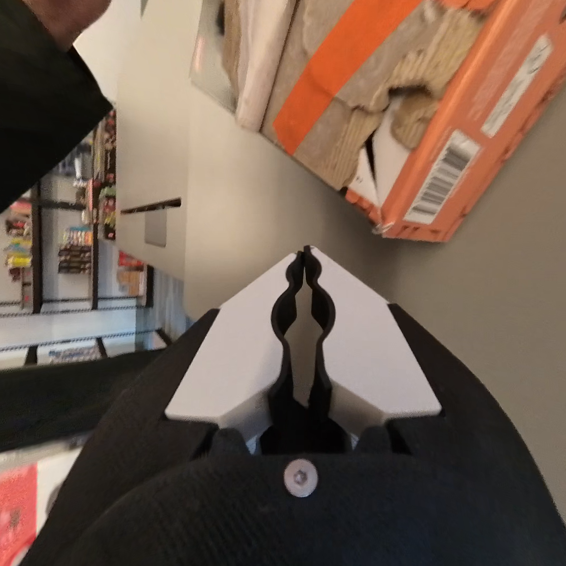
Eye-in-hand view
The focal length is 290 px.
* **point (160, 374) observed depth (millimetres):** 76
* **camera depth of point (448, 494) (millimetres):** 47
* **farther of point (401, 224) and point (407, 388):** point (401, 224)
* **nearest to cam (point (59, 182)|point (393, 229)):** point (393, 229)
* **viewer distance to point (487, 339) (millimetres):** 129
